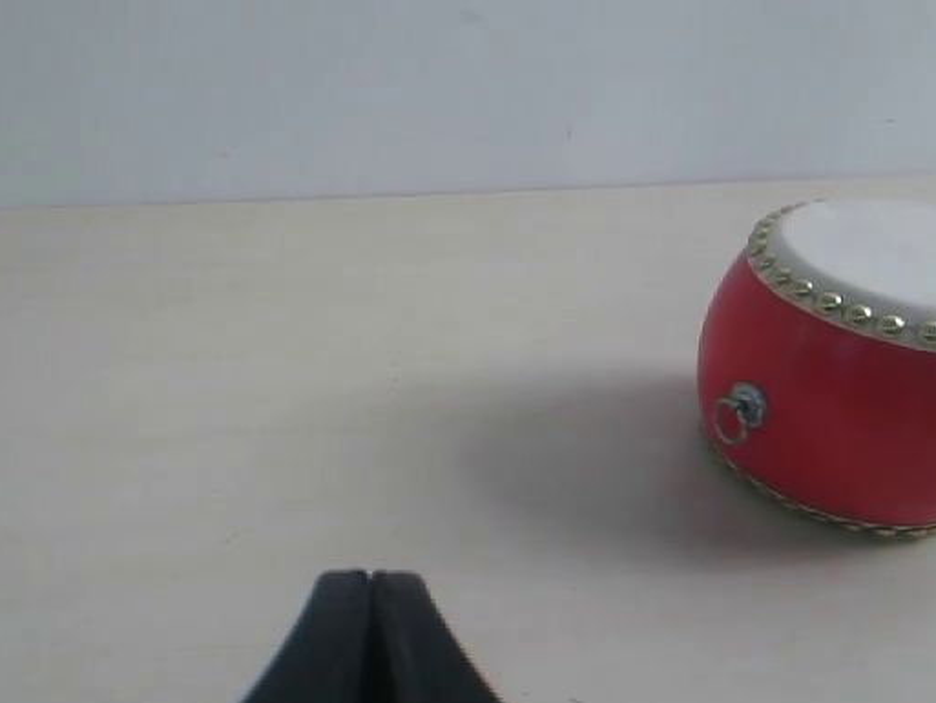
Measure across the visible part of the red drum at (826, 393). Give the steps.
Physical span ≈ 13.4 cm
Edges: (826, 201), (826, 519)
Span in pixels = 519 − 201 = 318 px
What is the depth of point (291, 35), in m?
0.592
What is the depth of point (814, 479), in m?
0.345
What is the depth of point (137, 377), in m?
0.462
